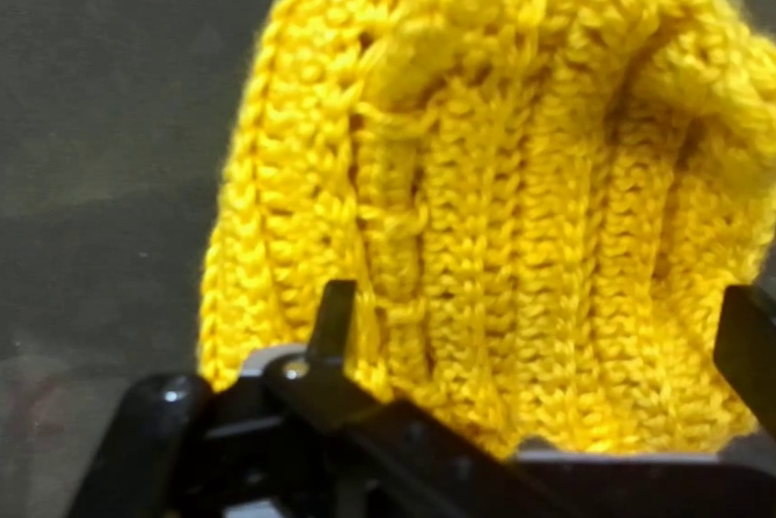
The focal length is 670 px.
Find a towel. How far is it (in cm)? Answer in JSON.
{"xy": [508, 182], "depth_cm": 16.6}
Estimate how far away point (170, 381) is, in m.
0.107
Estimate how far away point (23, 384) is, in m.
0.238
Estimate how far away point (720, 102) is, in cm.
14.0
